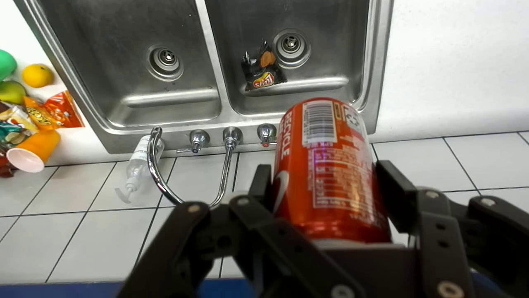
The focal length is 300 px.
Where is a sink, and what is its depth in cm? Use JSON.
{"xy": [213, 54], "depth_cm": 74.7}
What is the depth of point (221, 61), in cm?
76.5
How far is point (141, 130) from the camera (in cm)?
90.6
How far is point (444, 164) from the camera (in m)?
0.812
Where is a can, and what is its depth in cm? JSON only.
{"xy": [326, 165], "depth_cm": 13.7}
